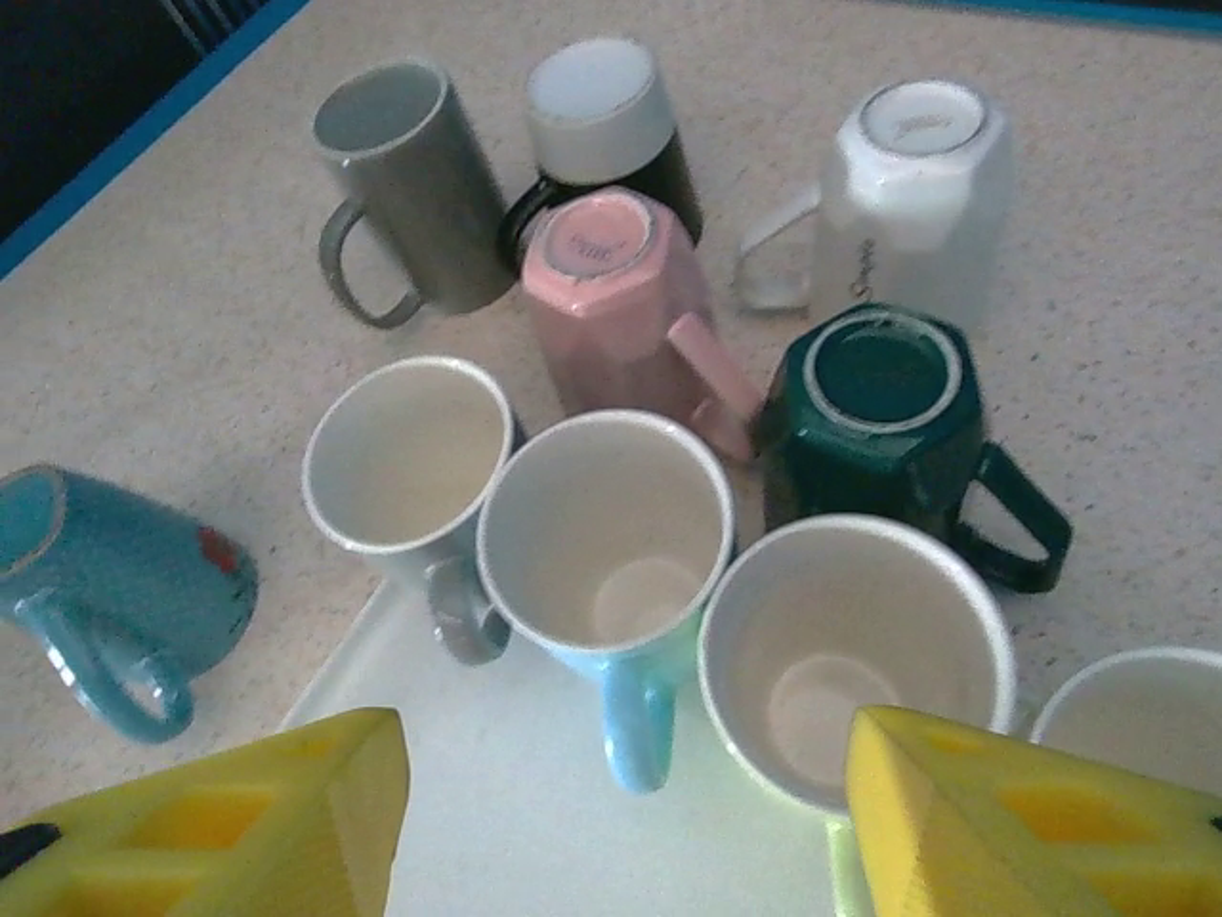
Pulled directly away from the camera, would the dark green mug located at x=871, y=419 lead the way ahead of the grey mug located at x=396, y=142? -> no
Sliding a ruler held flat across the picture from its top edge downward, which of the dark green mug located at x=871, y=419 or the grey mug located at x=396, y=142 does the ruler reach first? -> the grey mug
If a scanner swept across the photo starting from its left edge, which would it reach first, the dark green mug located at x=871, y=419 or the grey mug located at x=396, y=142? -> the grey mug
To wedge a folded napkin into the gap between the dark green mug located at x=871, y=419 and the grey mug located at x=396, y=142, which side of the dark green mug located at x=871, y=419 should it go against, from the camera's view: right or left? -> left
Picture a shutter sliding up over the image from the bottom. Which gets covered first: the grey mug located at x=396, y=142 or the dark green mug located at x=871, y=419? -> the dark green mug
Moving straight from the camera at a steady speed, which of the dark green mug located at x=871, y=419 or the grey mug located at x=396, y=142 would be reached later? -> the grey mug
